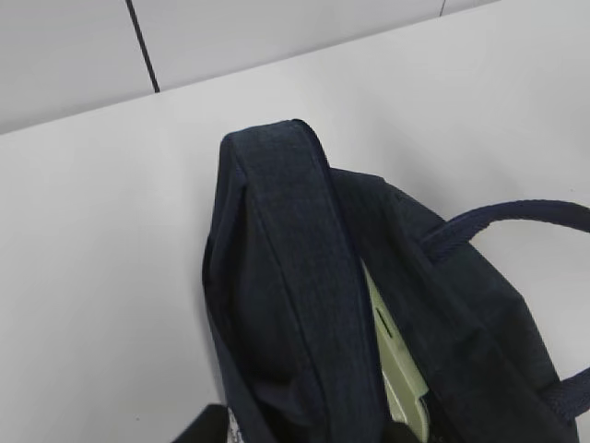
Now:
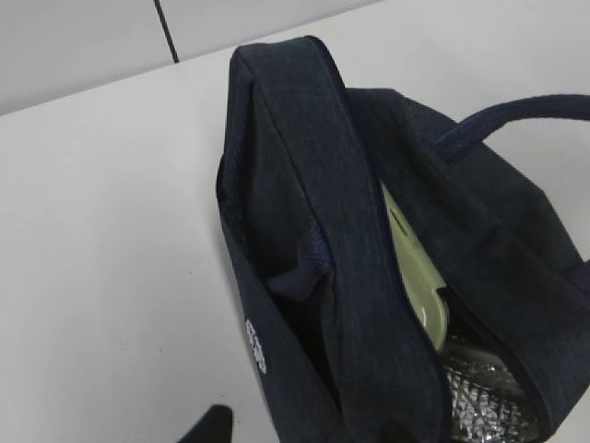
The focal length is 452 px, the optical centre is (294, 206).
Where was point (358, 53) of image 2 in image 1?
[343, 92]
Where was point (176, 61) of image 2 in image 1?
[156, 90]
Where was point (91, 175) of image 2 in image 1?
[66, 219]
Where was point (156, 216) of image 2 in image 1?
[133, 267]
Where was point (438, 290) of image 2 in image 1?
[420, 398]
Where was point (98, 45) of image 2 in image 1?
[74, 77]
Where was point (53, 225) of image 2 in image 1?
[25, 275]
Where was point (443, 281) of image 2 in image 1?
[426, 385]
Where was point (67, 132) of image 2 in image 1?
[40, 168]
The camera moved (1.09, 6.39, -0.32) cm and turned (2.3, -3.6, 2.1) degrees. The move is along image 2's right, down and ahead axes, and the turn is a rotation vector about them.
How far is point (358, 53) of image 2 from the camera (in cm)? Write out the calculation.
In image 1: (343, 92)
Lens distortion: small
With the camera's turn undone = (343, 92) rotated by (-2.3, 3.6, -2.1) degrees = (367, 108)
Shift in y = 108 − 53 = 55 px
Pixels from centre = 108 − 206 = -98 px
Depth = (focal length × move down − pixels from centre × move ahead) / shift = (452 × 6.39 − (-98) × (-0.32)) / 55 = (2888.28 − 31.36) / 55 = 2856.92 / 55 = 51.9 cm
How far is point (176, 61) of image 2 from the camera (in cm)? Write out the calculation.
In image 1: (156, 90)
Lens distortion: small
With the camera's turn undone = (156, 90) rotated by (-2.3, 3.6, -2.1) degrees = (184, 115)
Shift in y = 115 − 61 = 54 px
Pixels from centre = 115 − 206 = -91 px
Depth = (focal length × move down − pixels from centre × move ahead) / shift = (452 × 6.39 − (-91) × (-0.32)) / 54 = (2888.28 − 29.12) / 54 = 2859.16 / 54 = 52.9 cm
